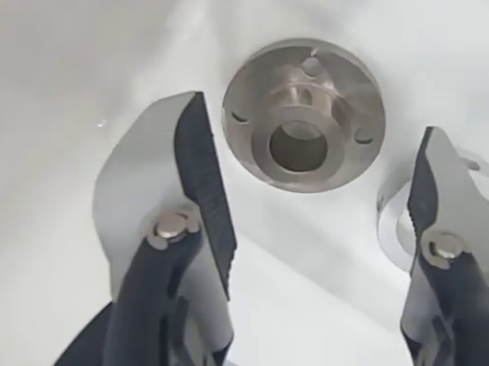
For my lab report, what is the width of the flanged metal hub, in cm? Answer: 5.5
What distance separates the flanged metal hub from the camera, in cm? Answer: 15.2
